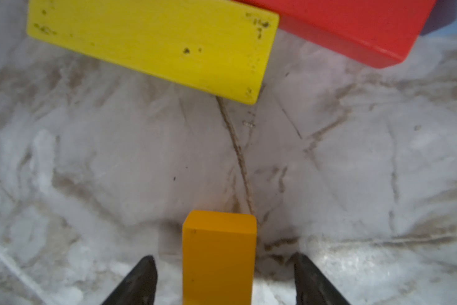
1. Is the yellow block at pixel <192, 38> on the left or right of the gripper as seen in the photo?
left
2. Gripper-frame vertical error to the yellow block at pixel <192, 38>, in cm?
8.7 up
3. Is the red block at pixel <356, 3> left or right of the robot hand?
right
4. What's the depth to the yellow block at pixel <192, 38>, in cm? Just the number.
7.5
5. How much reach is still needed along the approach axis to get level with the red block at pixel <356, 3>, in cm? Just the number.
1.8
